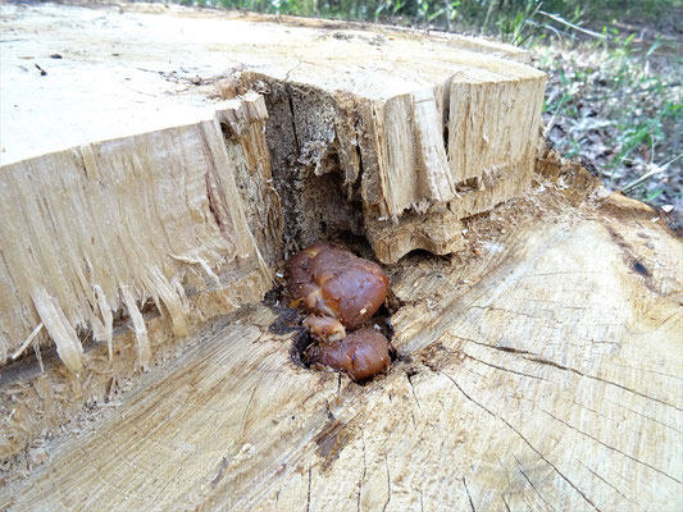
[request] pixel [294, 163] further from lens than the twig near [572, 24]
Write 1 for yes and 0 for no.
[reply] 0
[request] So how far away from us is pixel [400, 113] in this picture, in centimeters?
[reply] 72.8 cm
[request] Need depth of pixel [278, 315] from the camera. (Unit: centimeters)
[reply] 75.7 cm
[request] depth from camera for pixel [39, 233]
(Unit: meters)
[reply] 0.596 m
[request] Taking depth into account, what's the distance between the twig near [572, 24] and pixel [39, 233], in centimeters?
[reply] 128.4 cm
